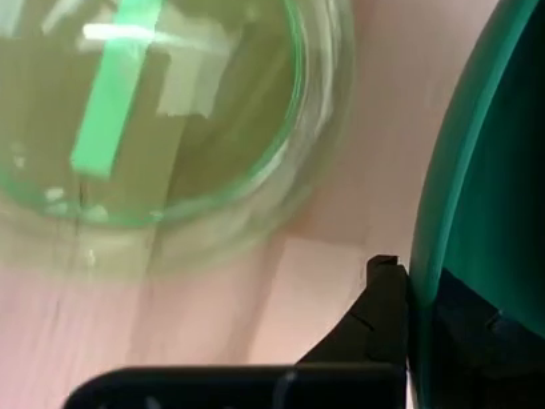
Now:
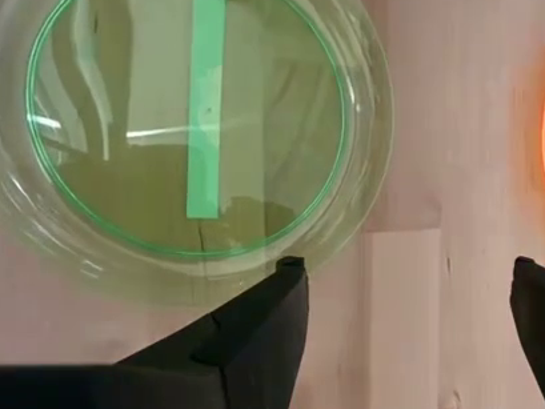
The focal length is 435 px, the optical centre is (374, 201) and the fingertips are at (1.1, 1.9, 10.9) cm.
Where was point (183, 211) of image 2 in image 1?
[68, 152]
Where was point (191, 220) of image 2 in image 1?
[74, 170]
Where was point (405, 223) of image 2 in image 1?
[326, 235]
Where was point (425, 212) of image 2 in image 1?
[352, 228]
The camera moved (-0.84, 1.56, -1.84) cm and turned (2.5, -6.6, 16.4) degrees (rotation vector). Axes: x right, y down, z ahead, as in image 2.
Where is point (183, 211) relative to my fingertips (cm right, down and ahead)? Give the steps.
Match in image 1: (68, 152)
Lens distortion: small
With the camera's turn undone = (68, 152) rotated by (-2.5, 6.6, -16.4) degrees = (138, 249)
Disparity in x = 138 − 183 = -45 px
Pixels from centre = 138 − 374 = -236 px
Depth = (focal length × move right − pixels from centre × move ahead) / disparity = (435 × (-0.84) − (-236) × (-1.84)) / (-45) = (-365.4 − 434.24) / (-45) = -799.64 / (-45) = 17.8 cm
Right of the camera = (x − centre x) × depth / focal length = (183 − 374) × 17.8 / 435 = -7.8 cm
Down from the camera = (y − centre y) × depth / focal length = (211 − 201) × 17.8 / 435 = 0.4 cm
Offset = (right, down, depth) − fingertips = (-7.8, 0.4, 17.8) − (1.1, 1.9, 10.9) = (-8.9, -1.5, 6.9) cm
Is that point where the fingertips would close? no
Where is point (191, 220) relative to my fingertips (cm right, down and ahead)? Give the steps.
Match in image 1: (74, 170)
Lens distortion: small
With the camera's turn undone = (74, 170) rotated by (-2.5, 6.6, -16.4) degrees = (147, 264)
Disparity in x = 147 − 191 = -44 px
Pixels from centre = 147 − 374 = -227 px
Depth = (focal length × move right − pixels from centre × move ahead) / disparity = (435 × (-0.84) − (-227) × (-1.84)) / (-44) = (-365.4 − 417.68) / (-44) = -783.08 / (-44) = 17.8 cm
Right of the camera = (x − centre x) × depth / focal length = (191 − 374) × 17.8 / 435 = -7.5 cm
Down from the camera = (y − centre y) × depth / focal length = (220 − 201) × 17.8 / 435 = 0.8 cm
Offset = (right, down, depth) − fingertips = (-7.5, 0.8, 17.8) − (1.1, 1.9, 10.9) = (-8.6, -1.1, 6.9) cm
Is that point where the fingertips would close? no
